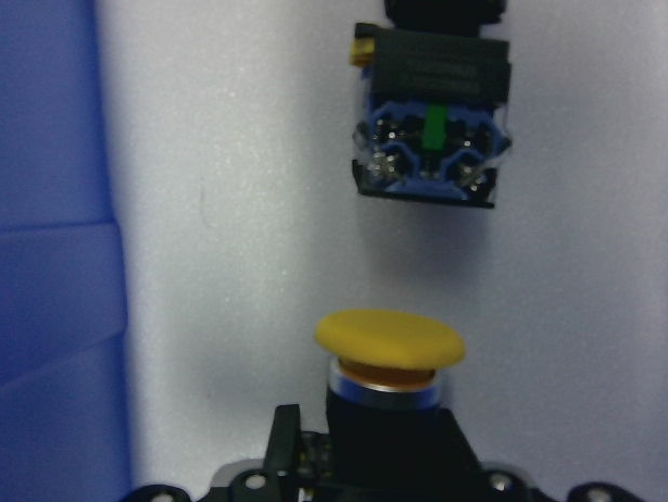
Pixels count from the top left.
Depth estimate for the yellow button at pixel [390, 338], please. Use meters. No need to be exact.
0.13 m
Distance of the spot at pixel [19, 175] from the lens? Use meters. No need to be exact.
0.12 m
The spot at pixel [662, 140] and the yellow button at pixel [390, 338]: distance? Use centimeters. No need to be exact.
10 cm
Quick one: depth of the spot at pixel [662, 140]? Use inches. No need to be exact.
6 in
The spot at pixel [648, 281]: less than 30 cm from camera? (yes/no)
Yes
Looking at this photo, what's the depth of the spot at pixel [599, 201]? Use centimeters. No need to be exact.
15 cm
